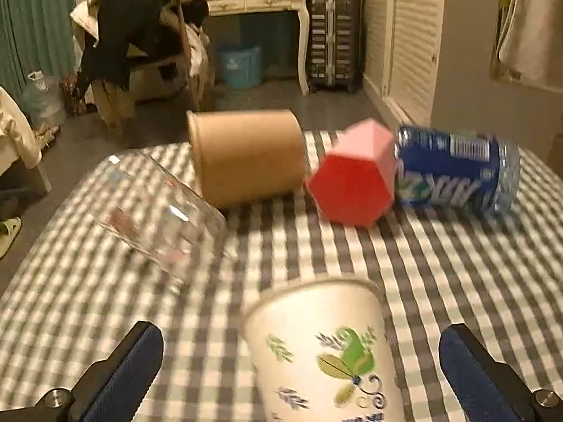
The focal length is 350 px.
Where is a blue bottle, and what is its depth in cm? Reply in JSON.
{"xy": [457, 179], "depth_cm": 25.5}
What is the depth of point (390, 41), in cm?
156.1
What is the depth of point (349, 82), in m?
2.074
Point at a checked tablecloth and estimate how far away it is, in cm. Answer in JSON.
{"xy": [510, 294], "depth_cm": 21.0}
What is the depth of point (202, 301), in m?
0.219
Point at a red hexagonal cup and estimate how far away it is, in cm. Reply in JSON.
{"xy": [356, 182], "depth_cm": 25.2}
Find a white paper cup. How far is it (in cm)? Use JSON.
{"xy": [333, 384], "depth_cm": 11.4}
